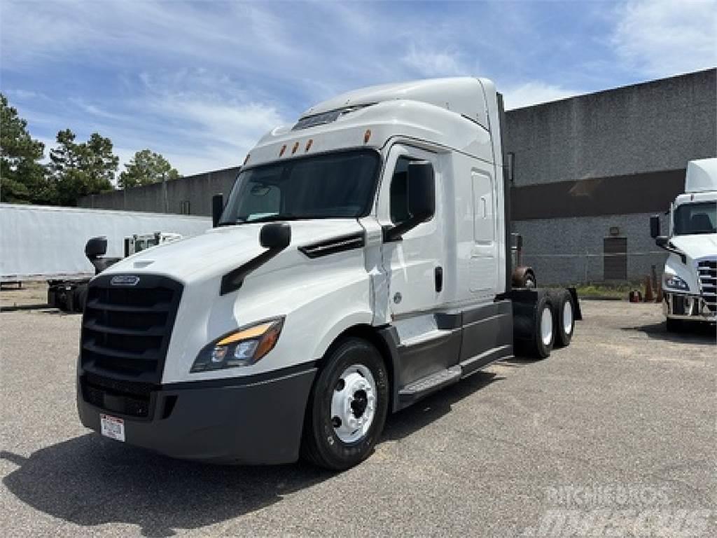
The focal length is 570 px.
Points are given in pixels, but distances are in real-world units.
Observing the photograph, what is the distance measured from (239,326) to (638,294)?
57.4 feet

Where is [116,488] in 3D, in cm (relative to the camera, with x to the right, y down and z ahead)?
(-173, 157, 409)

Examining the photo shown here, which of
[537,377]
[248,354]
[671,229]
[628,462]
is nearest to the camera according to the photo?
[248,354]

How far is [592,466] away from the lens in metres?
4.31

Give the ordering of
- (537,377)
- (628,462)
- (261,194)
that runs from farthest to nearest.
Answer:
(537,377), (261,194), (628,462)

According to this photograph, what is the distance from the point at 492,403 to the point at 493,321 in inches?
40.2

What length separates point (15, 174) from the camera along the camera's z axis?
51.8 meters

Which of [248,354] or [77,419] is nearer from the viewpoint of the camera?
[248,354]

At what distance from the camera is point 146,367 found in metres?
3.77

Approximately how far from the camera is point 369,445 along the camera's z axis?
4.52 meters

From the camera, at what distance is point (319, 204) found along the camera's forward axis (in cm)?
499

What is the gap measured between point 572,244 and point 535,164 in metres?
3.91

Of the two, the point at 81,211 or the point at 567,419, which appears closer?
the point at 567,419

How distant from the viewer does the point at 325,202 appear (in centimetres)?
499

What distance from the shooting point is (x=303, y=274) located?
4.22 metres

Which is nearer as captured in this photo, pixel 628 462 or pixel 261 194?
pixel 628 462

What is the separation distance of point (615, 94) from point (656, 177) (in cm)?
381

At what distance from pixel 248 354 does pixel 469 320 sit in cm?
305

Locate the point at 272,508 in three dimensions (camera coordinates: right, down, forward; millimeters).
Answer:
(-566, 1570, 3744)

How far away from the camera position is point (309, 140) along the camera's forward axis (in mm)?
5473

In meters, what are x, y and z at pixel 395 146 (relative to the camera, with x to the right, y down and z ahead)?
(0.33, -1.10, 5.14)

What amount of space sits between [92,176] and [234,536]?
60.8 meters

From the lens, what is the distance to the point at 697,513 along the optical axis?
11.6 feet
